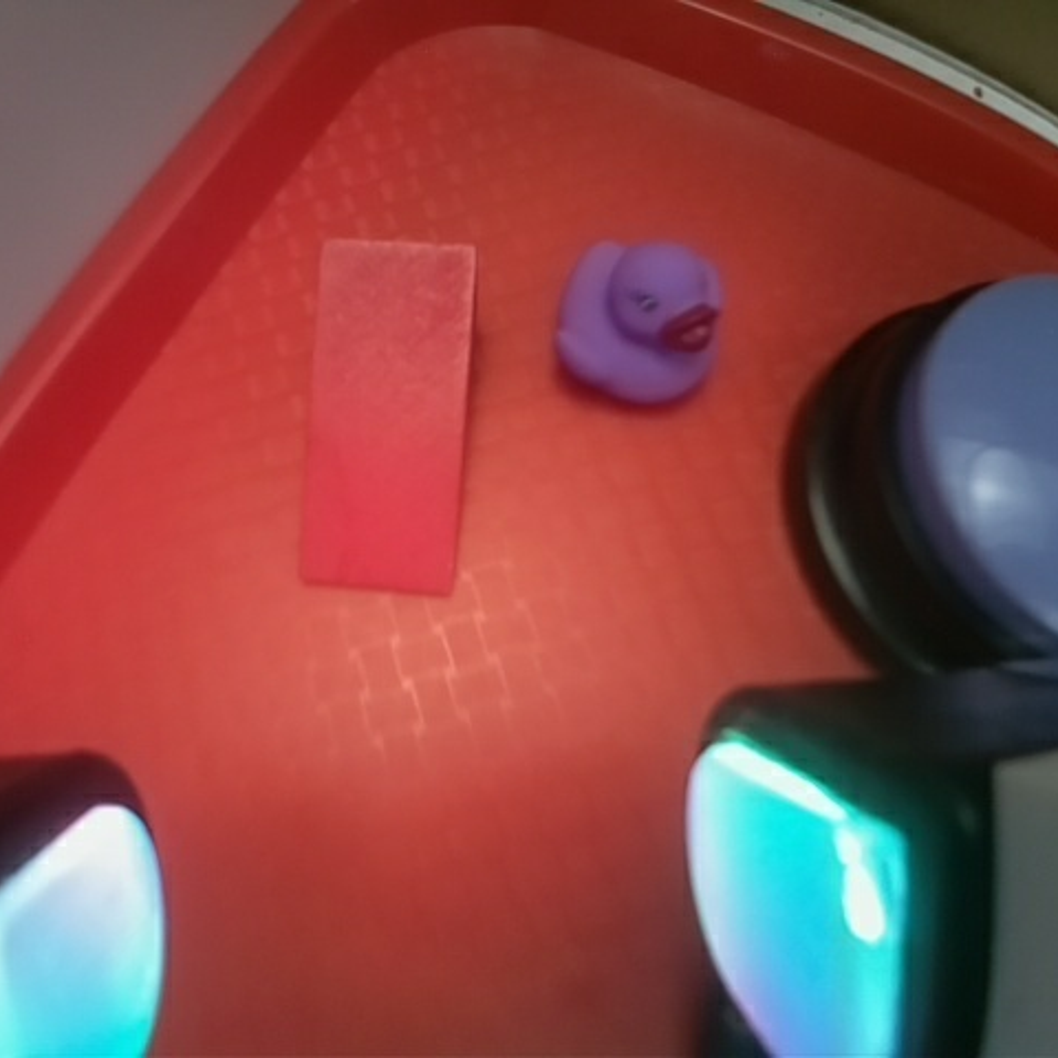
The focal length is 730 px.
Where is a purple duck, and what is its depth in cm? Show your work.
Position in the image: (640, 307)
Opposite edges: (630, 399), (647, 244)
Span in pixels = √((647 − 630)² + (399 − 244)²) = 156 px
True span ≈ 3.0 cm
Distance from the camera = focal length × true span / span in pixels = 730 × 3.0 / 156 = 14.0 cm
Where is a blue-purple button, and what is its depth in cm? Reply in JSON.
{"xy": [1037, 395], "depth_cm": 11.7}
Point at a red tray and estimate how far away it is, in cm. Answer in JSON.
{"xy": [415, 799], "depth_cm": 13.4}
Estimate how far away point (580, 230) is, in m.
0.166
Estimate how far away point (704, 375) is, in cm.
14.6
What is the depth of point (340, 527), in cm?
14.3
